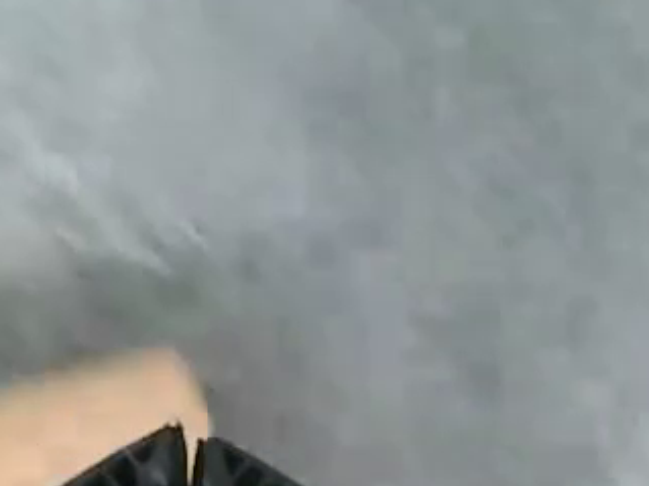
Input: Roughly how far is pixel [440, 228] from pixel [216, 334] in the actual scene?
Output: My estimate is 2.2 in.
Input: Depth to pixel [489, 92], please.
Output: It's about 8.0 in away.
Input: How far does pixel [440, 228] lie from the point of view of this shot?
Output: I'd estimate 8.1 in.
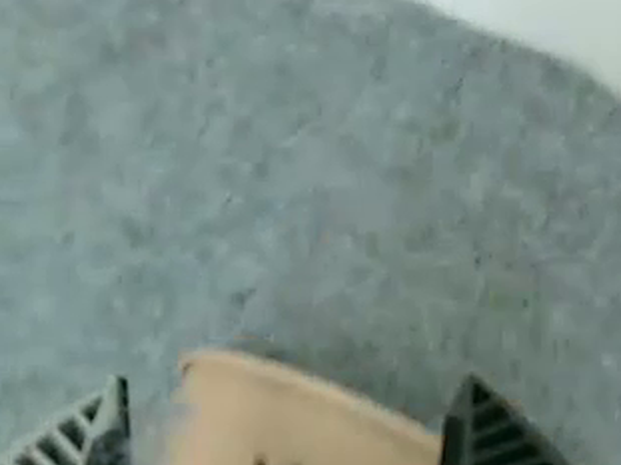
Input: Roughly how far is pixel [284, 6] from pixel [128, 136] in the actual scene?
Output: My estimate is 2.1 in.
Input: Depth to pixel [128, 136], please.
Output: It's about 8.8 in away.
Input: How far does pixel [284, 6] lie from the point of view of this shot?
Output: I'd estimate 9.3 in.
